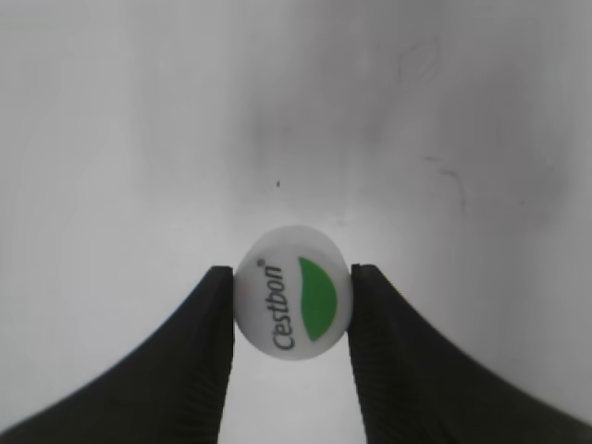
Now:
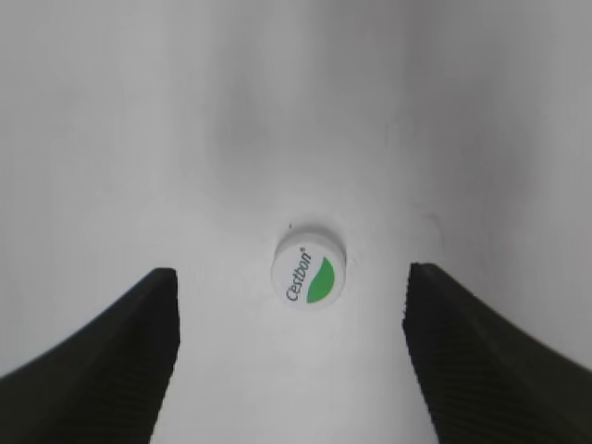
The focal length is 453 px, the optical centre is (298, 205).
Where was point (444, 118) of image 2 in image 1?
[478, 47]
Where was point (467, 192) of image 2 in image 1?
[499, 141]
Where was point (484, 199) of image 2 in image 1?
[519, 150]
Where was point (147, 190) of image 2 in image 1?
[110, 129]
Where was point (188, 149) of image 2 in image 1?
[159, 79]
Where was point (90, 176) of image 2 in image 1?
[39, 110]
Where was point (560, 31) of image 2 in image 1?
out of view
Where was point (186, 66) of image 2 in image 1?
out of view
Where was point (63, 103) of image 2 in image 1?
[4, 17]
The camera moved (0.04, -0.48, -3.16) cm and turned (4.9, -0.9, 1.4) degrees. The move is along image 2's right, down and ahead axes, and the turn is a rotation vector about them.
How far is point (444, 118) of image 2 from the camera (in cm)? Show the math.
Same point in image 1: (478, 47)
Lens distortion: small
Corrected for the turn = (478, 47) rotated by (-4.9, 0.9, -1.4) degrees = (478, 84)
Disparity in x = 478 - 444 = 34 px
Pixels from centre = 478 - 298 = 180 px
Depth = (focal length · move right - pixels from centre · move ahead) / disparity = (453 · 0.04 - 180 · (-3.16)) / 34 = (18.12 - (-568.8)) / 34 = 586.92 / 34 = 17.3 cm
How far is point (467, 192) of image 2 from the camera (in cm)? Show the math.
Same point in image 1: (499, 141)
Lens distortion: small
Corrected for the turn = (499, 141) rotated by (-4.9, 0.9, -1.4) degrees = (505, 175)
Disparity in x = 505 - 467 = 38 px
Pixels from centre = 505 - 298 = 207 px
Depth = (focal length · move right - pixels from centre · move ahead) / disparity = (453 · 0.04 - 207 · (-3.16)) / 38 = (18.12 - (-654.12)) / 38 = 672.24 / 38 = 17.7 cm
